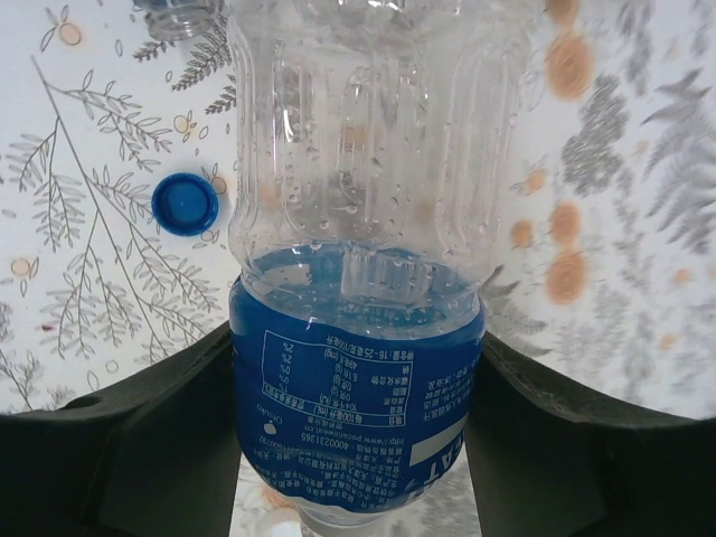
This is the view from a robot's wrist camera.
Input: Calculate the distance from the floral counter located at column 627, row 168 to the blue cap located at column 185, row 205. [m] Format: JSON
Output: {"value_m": 0.314}
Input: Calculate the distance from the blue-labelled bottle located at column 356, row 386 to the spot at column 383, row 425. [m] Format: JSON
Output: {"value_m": 0.011}
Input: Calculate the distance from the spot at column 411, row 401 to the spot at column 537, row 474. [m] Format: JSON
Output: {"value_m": 0.028}
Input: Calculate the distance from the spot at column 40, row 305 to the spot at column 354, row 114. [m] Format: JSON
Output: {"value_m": 0.185}
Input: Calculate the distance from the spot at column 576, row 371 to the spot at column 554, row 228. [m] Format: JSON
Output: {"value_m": 0.121}
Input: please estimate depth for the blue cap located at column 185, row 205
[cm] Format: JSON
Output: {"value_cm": 21.9}
